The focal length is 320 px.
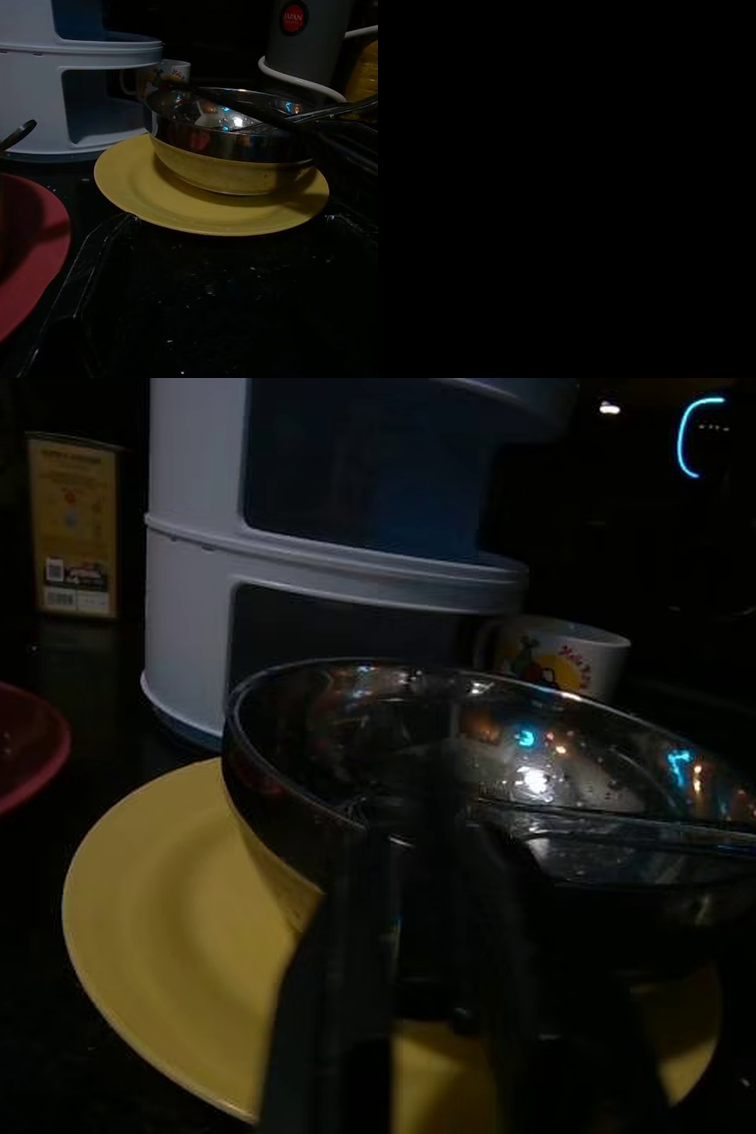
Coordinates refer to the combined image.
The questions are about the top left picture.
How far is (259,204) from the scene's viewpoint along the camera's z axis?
272 mm

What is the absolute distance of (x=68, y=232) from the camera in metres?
0.213

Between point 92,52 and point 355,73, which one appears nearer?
point 92,52

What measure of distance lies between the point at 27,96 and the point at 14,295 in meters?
0.206

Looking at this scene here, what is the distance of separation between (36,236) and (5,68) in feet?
0.569

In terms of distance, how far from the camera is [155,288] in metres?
0.194

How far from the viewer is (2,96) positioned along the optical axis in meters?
0.309

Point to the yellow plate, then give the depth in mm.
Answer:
[194, 204], 274 mm

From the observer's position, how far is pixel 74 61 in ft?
0.985

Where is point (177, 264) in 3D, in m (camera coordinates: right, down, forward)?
(-0.007, 0.049, 0.212)

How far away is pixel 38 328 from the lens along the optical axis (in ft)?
0.207

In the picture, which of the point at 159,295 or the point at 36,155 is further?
the point at 36,155

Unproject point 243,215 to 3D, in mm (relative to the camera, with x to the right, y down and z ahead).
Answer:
(44, 22, 259)

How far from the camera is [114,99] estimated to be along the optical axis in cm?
51.1

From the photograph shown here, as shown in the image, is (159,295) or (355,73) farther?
(355,73)

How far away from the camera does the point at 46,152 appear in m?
0.330

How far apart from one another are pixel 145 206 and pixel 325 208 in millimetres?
154

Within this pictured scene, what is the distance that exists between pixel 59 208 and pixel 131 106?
0.898 feet
